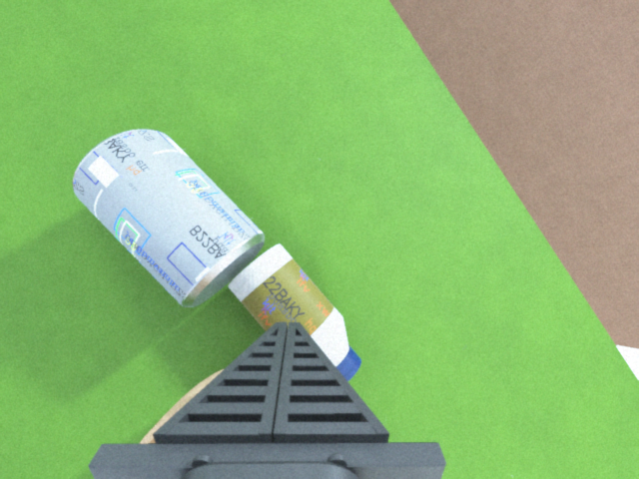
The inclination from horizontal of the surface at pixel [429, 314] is 0 degrees.
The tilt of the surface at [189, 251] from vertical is 82 degrees.
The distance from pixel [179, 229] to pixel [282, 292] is 7.7 cm.
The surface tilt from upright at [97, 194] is 55 degrees.
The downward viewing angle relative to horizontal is 78 degrees.
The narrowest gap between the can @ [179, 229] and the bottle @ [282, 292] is 0.5 cm.
